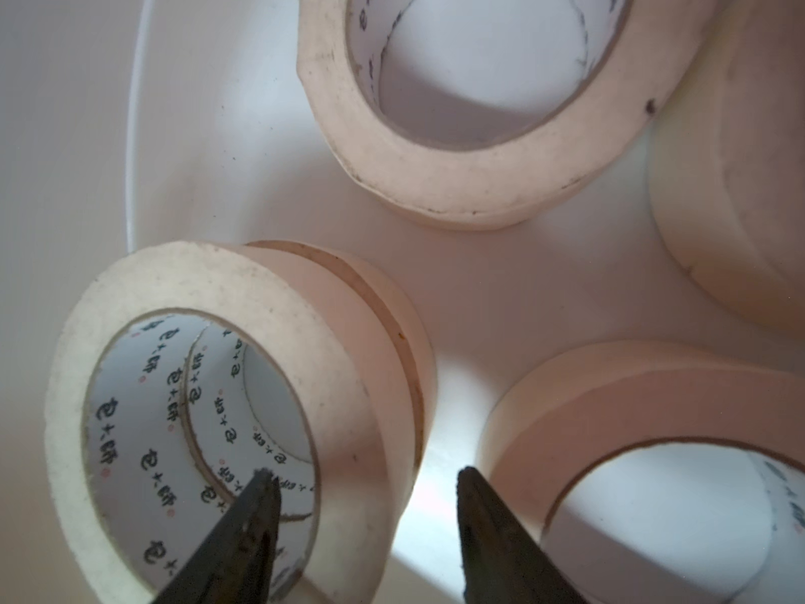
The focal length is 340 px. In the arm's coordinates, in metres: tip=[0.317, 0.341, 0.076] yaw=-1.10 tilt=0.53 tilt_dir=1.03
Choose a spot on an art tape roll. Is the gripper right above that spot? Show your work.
Art tape roll: at (236, 361)
Where the gripper would land: (367, 487)
Gap right in the image ~ -0.078 m
Gap up in the image ~ 0.019 m
Image right, in the arm's axes = (cos(yaw), sin(yaw)) = (cos(-1.10), sin(-1.10)) = (0.454, -0.891)
Image up, in the arm's axes = (-sin(yaw), cos(yaw)) = (0.891, 0.454)
Move = gap right * image right + gap up * image up = -0.078 * (0.454, -0.891) + 0.019 * (0.891, 0.454) = (-0.018, 0.078) m
Target = tip + move = (0.317, 0.341) + (-0.018, 0.078) = (0.299, 0.419) m
Length of the move = sqrt((-0.018)**2 + 0.078**2) = 0.080 m
Lined up (within 0.02 m)? 0.080 >= 0.02, so no
